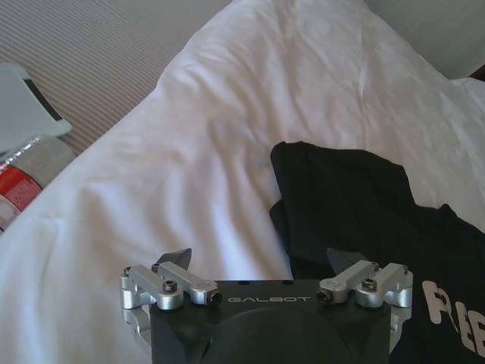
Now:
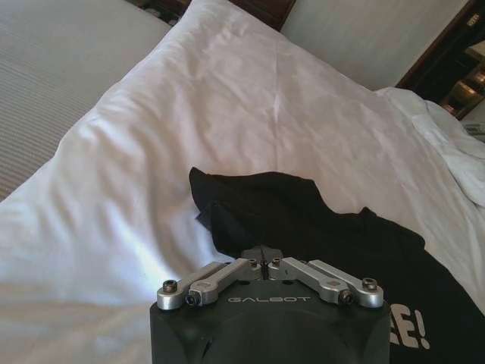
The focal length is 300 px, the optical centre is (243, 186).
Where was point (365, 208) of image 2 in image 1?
[446, 205]
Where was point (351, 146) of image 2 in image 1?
[431, 136]
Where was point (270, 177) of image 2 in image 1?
[360, 156]
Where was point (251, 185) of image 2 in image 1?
[341, 160]
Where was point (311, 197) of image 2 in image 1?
[400, 184]
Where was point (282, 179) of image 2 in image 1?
[372, 159]
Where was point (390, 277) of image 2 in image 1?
[468, 283]
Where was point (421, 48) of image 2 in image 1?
out of view
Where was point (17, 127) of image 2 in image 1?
[103, 62]
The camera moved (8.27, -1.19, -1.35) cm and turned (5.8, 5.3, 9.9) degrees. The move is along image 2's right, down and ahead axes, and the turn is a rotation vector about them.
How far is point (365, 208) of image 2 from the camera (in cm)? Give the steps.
Match in image 1: (446, 205)
Lens distortion: small
Without the rotation = (446, 205) rotated by (-5.8, -5.3, -9.9) degrees = (412, 202)
Shift in x = 412 − 365 = 47 px
Pixels from centre = 412 − 243 = 169 px
Depth = (focal length × move right − pixels from centre × move ahead) / shift = (300 × 8.27 − 169 × (-1.35)) / 47 = (2481 − (-228.15)) / 47 = 2709.15 / 47 = 57.6 cm
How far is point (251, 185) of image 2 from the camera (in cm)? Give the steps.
Match in image 1: (341, 160)
Lens distortion: small
Without the rotation = (341, 160) rotated by (-5.8, -5.3, -9.9) degrees = (308, 177)
Shift in x = 308 − 251 = 57 px
Pixels from centre = 308 − 243 = 65 px
Depth = (focal length × move right − pixels from centre × move ahead) / shift = (300 × 8.27 − 65 × (-1.35)) / 57 = (2481 − (-87.75)) / 57 = 2568.75 / 57 = 45.1 cm
